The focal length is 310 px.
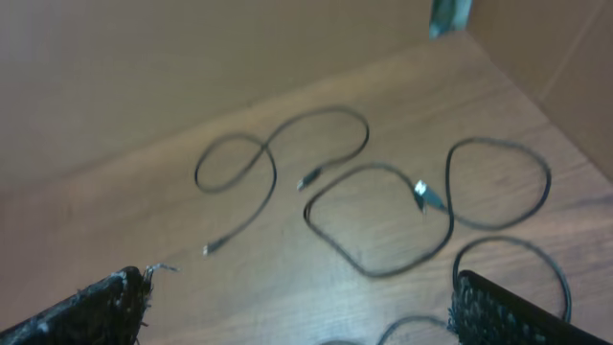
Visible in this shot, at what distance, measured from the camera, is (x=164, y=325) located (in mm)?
438

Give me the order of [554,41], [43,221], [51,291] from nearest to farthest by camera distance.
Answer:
[554,41], [51,291], [43,221]

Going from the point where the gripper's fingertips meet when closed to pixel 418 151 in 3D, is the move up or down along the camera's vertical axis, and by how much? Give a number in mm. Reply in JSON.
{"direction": "up", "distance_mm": 65}

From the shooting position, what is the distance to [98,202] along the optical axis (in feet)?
1.908

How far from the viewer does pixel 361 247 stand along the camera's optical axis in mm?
429

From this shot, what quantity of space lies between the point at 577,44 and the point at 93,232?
778 millimetres

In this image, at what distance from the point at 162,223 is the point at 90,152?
25.3 cm

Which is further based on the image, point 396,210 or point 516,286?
point 396,210

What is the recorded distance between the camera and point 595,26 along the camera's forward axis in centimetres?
35.3

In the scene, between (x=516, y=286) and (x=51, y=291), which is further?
(x=51, y=291)

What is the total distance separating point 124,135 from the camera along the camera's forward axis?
61.1 centimetres

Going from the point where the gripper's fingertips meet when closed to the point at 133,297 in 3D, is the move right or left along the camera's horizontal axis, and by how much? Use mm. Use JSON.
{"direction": "left", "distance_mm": 46}

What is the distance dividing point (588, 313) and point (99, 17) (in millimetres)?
712

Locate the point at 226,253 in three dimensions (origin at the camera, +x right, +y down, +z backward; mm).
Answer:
(-117, 125, -470)

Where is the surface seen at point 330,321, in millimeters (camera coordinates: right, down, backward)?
(34, 190, -392)

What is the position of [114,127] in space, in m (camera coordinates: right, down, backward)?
(-0.362, -0.083, -0.590)

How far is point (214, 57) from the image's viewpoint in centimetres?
52.3

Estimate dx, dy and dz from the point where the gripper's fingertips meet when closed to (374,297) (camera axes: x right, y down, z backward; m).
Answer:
(0.091, 0.126, -0.299)

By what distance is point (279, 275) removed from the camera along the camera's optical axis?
1.432ft

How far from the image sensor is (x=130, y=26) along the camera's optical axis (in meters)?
0.452

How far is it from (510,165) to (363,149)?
0.210 meters

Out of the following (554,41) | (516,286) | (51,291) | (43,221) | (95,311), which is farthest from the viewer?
(43,221)

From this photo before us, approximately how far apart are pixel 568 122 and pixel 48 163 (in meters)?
0.907

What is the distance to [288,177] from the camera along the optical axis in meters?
0.513

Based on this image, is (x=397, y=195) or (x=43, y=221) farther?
(x=43, y=221)

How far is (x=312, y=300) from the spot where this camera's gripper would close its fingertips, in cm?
34.3

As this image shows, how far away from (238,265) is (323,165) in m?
0.203
